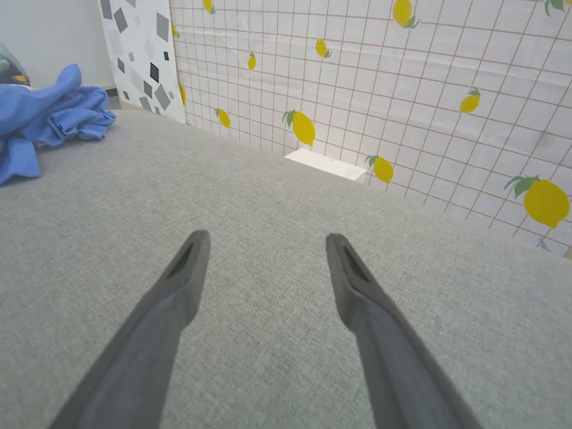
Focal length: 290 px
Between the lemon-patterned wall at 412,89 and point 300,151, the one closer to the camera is the lemon-patterned wall at 412,89.
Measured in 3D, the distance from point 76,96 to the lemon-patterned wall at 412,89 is 64cm.
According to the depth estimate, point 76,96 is 31cm from the camera.
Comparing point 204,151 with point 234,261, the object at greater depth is point 204,151.
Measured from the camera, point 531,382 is 14cm away.
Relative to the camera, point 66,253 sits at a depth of 18cm.
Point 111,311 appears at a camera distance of 15cm.
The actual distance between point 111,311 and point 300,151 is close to 79cm.
